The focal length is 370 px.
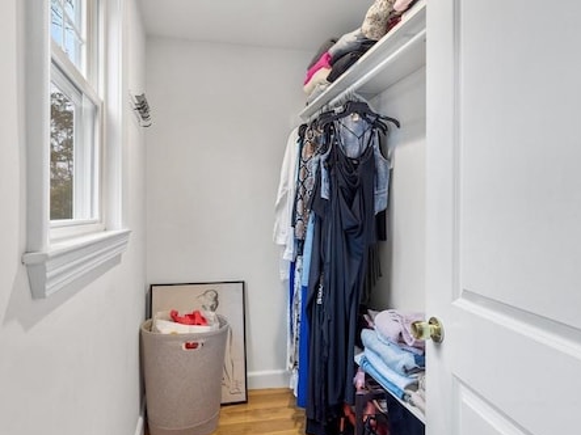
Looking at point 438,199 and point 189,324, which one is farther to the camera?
point 189,324

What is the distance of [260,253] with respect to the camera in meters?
2.65

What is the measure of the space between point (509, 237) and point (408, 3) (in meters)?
1.02

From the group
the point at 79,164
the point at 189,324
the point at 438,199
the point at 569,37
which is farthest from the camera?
the point at 189,324

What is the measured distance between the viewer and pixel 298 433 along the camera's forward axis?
2.12 metres

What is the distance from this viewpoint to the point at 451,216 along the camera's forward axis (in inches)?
36.8

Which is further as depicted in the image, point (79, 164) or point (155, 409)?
point (155, 409)

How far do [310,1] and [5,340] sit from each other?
6.95 ft

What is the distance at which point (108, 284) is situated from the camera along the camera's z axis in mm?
1221

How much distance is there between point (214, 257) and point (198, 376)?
83cm

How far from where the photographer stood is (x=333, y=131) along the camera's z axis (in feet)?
6.14

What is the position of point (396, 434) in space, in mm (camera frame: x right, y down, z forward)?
(402, 836, 1461)

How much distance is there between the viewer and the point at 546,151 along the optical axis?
68cm

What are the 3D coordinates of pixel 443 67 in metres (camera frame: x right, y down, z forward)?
(0.38, -0.38, 0.96)

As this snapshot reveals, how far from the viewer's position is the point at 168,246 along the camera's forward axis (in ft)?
8.12

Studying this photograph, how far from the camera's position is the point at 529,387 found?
2.32 ft

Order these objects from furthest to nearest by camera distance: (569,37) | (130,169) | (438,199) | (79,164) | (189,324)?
(189,324)
(130,169)
(79,164)
(438,199)
(569,37)

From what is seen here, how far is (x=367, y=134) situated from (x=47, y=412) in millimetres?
1658

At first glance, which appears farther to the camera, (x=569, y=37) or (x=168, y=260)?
(x=168, y=260)

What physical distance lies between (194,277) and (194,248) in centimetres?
20

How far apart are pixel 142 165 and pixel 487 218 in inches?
75.0

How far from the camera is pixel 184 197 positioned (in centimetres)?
250

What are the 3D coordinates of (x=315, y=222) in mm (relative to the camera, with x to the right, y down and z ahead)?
(119, 24, 1888)
